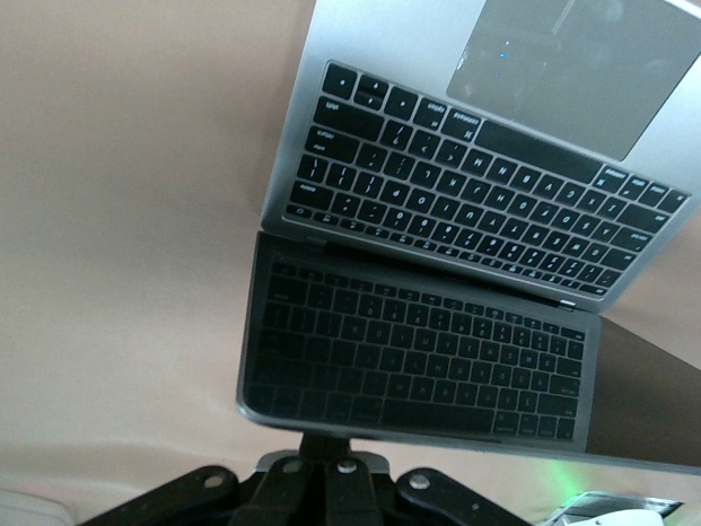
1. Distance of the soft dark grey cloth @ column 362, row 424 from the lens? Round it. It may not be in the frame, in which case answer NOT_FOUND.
NOT_FOUND
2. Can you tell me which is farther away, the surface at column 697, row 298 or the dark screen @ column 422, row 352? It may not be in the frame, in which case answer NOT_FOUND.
I think the surface at column 697, row 298.
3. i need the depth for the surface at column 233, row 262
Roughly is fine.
Looks like 321 mm.
